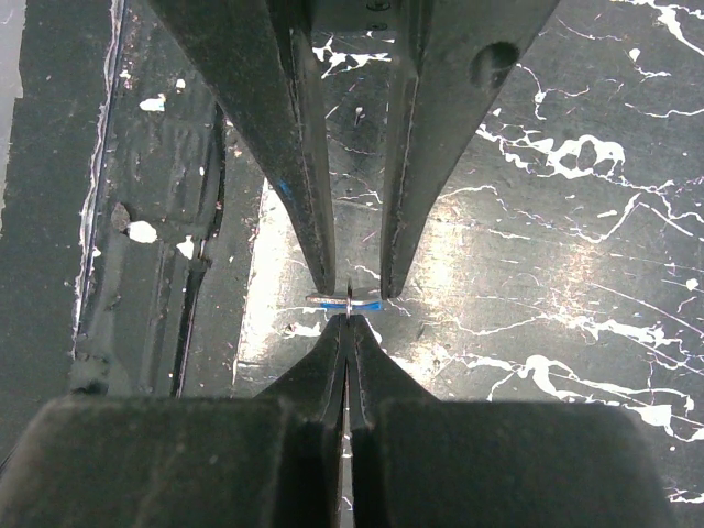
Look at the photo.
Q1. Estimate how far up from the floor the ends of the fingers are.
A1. Approx. 107 millimetres.

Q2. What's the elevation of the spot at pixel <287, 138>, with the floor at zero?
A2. Approx. 165 millimetres.

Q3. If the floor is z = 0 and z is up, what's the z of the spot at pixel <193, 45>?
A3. Approx. 182 millimetres.

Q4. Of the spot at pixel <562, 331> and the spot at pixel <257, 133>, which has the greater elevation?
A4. The spot at pixel <257, 133>.

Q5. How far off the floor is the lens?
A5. Approx. 254 millimetres.

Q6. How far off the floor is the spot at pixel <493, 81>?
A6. Approx. 176 millimetres.

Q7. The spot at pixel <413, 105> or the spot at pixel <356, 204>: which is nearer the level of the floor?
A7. The spot at pixel <356, 204>.

